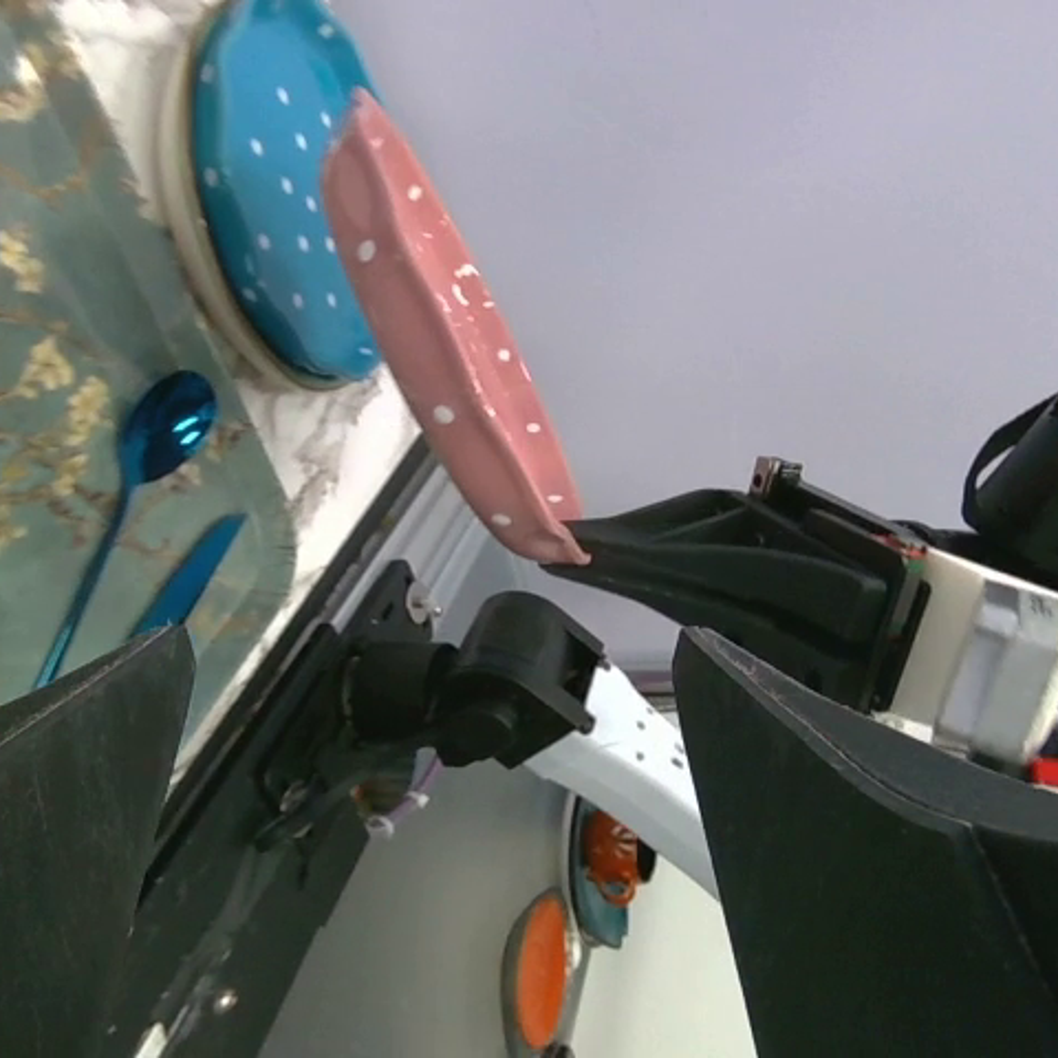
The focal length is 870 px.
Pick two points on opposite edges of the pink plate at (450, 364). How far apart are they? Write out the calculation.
Physical size ~ 15.9 cm
Opposite edges: (339, 135), (559, 563)
Size in pixels = sqrt((559 - 339)**2 + (563 - 135)**2) = 481 px
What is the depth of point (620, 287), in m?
0.651
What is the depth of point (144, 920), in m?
0.377
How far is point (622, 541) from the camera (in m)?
0.330
